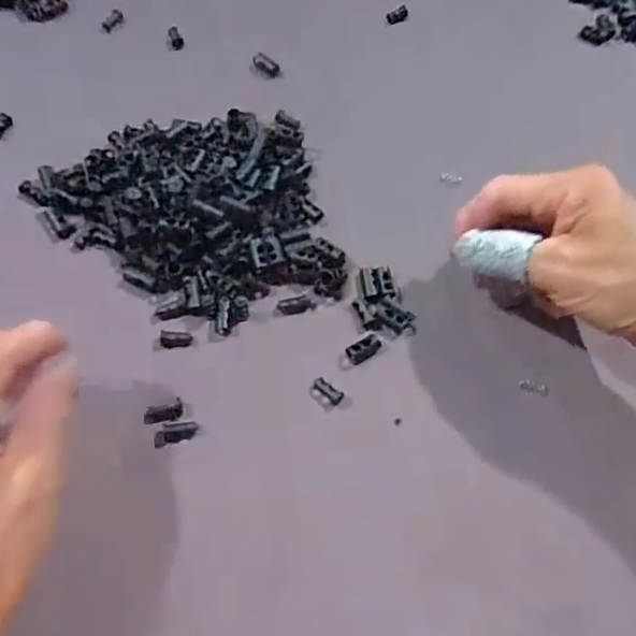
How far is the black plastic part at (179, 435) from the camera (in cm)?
31.5
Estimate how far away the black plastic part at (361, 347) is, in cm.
34.0
